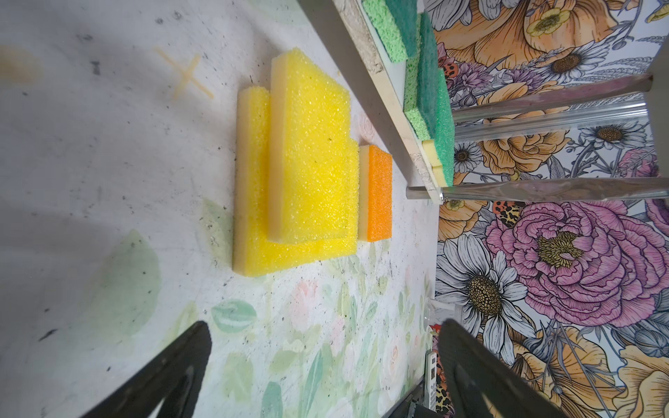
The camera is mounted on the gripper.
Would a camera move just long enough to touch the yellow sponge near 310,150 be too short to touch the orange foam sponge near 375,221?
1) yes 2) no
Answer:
1
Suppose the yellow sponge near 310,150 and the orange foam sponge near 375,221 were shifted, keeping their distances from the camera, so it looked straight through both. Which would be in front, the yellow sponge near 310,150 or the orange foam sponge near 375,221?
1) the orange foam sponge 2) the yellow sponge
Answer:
2
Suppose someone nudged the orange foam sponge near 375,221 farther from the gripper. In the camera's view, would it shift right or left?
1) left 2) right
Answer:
2
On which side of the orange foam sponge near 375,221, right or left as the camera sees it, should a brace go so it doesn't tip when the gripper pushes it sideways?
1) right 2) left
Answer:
1
